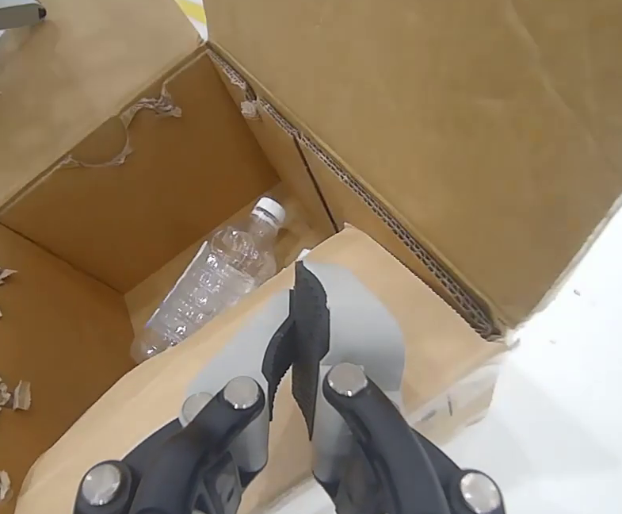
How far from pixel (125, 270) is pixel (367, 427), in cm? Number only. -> 36.6
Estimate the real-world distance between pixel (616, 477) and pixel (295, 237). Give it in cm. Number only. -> 29.7
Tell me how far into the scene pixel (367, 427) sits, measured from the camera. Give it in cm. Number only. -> 7.4
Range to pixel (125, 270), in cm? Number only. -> 37.9
